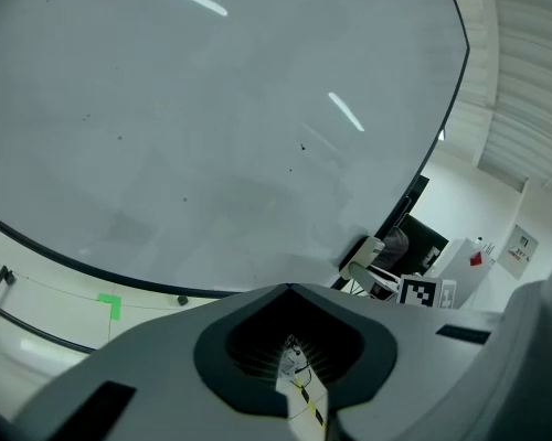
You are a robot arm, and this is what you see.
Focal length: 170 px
Verify: the point at [383, 116] has smaller depth from the camera than the point at [168, 140].
(A) Yes
(B) No
B
Give the range difference of the point at [298, 194] relative to the point at [295, 58].
(A) 3.8 inches
(B) 1.8 inches
A
how far away is the point at [179, 247] from the camera in this shot
(A) 21.1 inches
(B) 7.5 inches
(C) 12.6 inches
(D) 35.5 inches
B
Depth of the whiteboard at [161, 85] from the viewer?
(A) 8.8 inches
(B) 5.7 inches
(C) 3.7 inches
C
